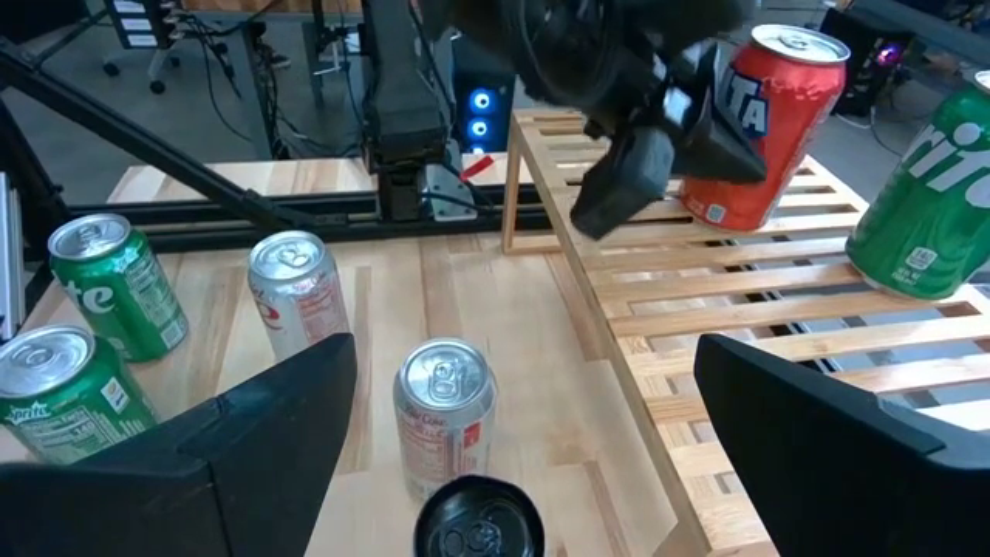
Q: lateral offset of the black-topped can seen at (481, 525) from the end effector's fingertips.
left: 1.6cm
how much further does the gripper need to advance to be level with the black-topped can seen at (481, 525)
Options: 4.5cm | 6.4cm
6.4cm
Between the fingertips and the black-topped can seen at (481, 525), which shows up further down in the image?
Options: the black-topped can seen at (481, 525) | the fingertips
the black-topped can seen at (481, 525)
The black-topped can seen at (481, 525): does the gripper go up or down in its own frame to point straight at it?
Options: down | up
down
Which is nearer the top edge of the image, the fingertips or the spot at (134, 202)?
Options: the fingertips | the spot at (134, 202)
the spot at (134, 202)
